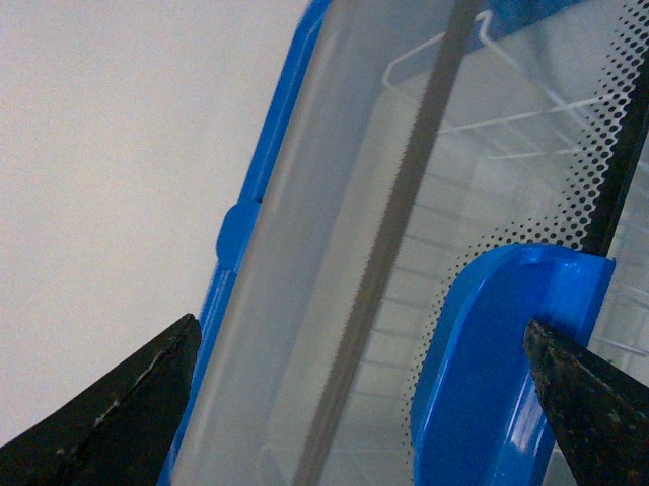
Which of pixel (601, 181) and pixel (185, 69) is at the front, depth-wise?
pixel (601, 181)

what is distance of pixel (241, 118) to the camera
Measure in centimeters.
44.4 cm

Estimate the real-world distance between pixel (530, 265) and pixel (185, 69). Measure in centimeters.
42.4 cm

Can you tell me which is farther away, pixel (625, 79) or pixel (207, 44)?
pixel (207, 44)

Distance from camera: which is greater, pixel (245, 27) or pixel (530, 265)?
pixel (245, 27)

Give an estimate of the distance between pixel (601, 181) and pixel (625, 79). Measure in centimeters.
3.2 cm

